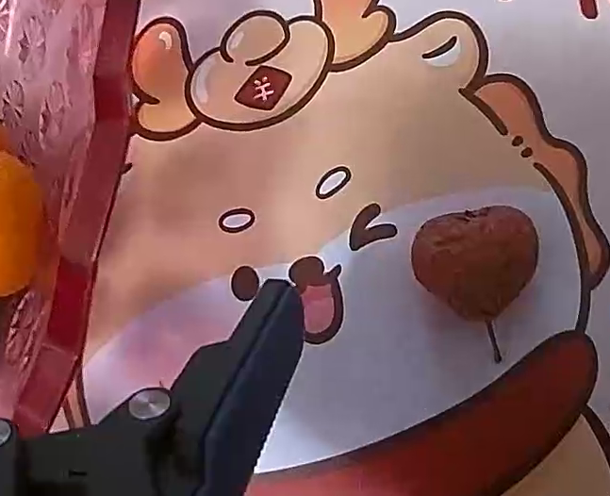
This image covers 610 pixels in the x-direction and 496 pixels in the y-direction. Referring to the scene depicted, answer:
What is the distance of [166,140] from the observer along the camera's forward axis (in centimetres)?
19.1

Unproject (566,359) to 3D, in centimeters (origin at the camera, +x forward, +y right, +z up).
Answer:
(14.9, 7.1, -3.3)

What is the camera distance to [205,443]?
0.077 meters

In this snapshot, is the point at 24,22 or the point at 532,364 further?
the point at 24,22

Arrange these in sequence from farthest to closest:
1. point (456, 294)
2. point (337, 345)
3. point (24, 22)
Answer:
point (24, 22) → point (337, 345) → point (456, 294)

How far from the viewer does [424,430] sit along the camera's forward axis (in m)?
0.153

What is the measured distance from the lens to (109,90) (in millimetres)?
117

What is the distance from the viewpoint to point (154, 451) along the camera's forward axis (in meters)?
0.076

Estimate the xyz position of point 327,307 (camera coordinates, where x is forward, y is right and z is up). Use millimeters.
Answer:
(166, 6, -17)

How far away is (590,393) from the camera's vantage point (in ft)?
0.475

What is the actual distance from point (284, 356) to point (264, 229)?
7.8 cm

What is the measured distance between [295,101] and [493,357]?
0.330 ft

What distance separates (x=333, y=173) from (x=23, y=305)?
0.104 m

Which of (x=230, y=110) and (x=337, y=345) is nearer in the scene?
(x=337, y=345)

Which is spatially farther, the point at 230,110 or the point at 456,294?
the point at 230,110

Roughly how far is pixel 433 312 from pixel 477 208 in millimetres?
32

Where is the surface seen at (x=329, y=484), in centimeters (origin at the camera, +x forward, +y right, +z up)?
(15.4, 0.4, -6.6)

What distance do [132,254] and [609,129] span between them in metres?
0.158

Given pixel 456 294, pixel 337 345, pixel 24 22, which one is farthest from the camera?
pixel 24 22

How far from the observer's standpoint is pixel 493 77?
0.569 feet

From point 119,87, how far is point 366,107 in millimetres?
88

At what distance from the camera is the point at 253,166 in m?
0.182

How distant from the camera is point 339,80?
184 mm
